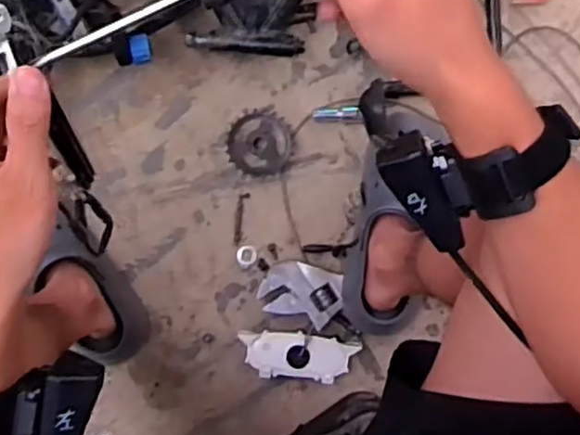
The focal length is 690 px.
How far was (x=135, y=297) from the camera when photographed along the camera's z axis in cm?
87.0

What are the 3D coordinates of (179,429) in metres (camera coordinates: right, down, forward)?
(-0.137, 0.264, 0.864)

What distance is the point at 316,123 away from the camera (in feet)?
2.867

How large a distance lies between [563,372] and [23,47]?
1.154 feet

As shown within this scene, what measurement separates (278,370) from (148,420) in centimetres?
17.3

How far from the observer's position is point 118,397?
2.829 feet

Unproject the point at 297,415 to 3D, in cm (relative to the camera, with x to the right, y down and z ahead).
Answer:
(0.9, 24.7, 86.4)

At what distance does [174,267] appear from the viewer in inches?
34.08

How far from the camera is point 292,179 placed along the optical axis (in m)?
0.872

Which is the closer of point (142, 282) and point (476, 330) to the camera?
point (476, 330)

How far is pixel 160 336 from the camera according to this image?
862 mm

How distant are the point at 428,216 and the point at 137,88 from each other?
1.875 feet

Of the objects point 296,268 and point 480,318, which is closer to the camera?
point 480,318

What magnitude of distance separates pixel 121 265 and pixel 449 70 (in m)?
0.622

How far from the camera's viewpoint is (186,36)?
0.850m

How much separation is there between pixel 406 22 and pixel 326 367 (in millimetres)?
602

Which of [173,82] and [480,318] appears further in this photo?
[173,82]

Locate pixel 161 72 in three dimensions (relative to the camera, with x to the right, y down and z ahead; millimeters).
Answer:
(-162, -183, 874)

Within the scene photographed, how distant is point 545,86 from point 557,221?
0.598m

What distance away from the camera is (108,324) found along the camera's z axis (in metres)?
0.809

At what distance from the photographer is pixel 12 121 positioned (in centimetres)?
36.1
